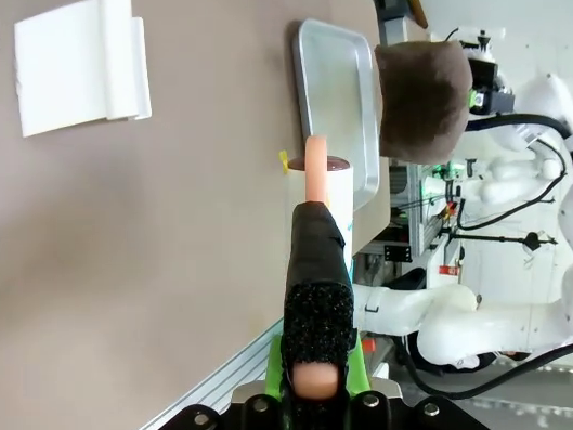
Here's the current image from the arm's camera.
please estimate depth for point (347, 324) 10.5 cm
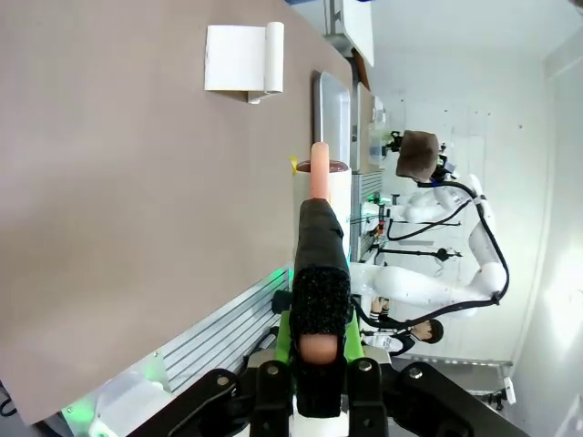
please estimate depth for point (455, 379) 326.1 cm
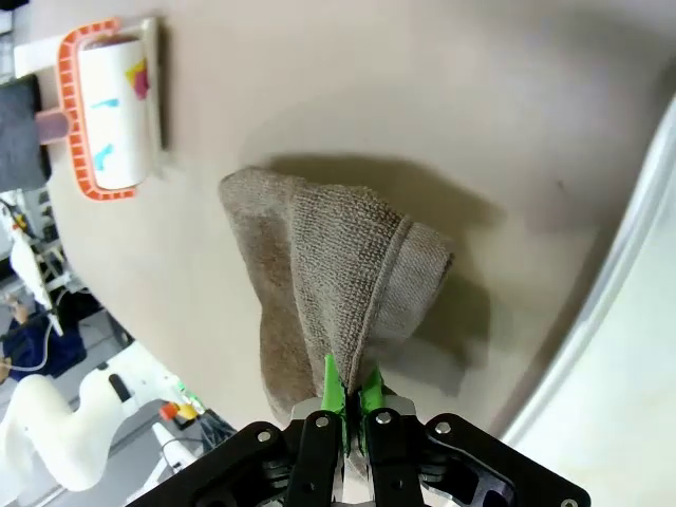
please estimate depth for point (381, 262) 12.1 cm
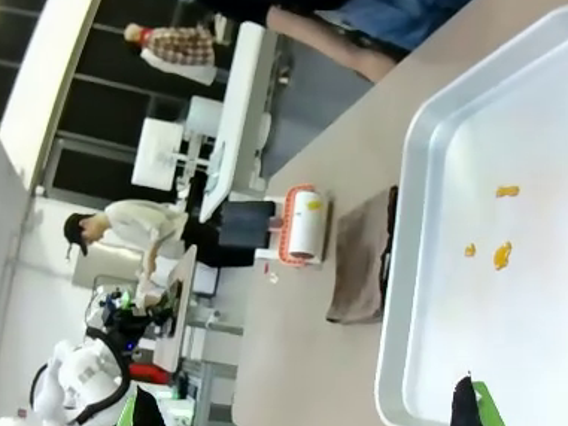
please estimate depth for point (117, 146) 654.5 cm
